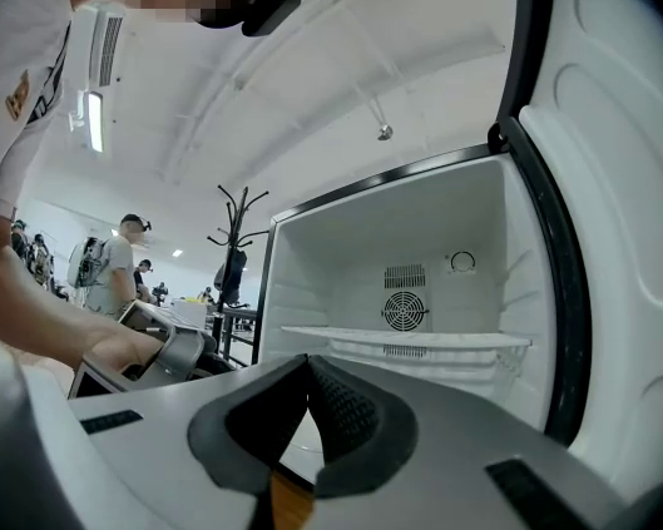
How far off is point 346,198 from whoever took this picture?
About 0.335 m.
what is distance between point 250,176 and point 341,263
About 4.204 m.
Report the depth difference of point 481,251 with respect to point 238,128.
About -2.340 m.
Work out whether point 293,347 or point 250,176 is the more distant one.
Point 250,176.
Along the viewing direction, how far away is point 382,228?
About 0.391 m.
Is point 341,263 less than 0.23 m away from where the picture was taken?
No.
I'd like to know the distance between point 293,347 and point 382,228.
About 0.320 m.
